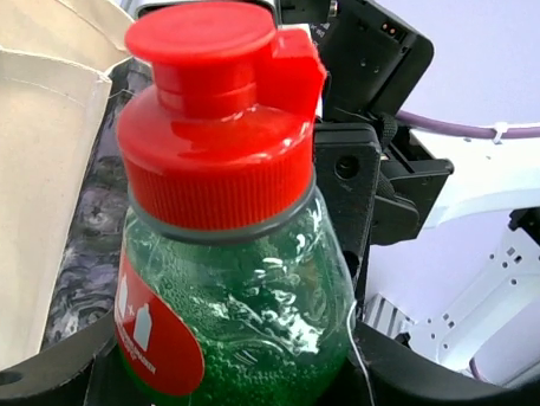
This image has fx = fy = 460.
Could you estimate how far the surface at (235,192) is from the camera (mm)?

67 mm

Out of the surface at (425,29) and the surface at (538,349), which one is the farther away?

The surface at (538,349)

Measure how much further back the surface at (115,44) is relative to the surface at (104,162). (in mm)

60 mm

